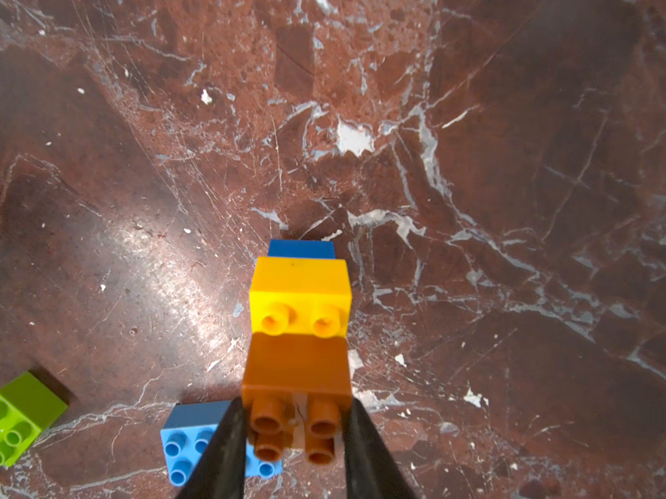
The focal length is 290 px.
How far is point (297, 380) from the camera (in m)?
0.083
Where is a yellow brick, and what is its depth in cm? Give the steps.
Location: (301, 289)
Opposite edges: (249, 295), (351, 299)
Apparent size = sqrt((351 - 249)^2 + (299 - 295)^2) = 102 px
Physical size: about 3.2 cm
Depth = focal length * physical size / apparent size = 290 * 3.2 / 102 = 9.1 cm
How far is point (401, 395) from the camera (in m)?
0.171
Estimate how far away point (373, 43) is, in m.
0.142
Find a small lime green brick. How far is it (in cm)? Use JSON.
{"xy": [20, 411], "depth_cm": 15.6}
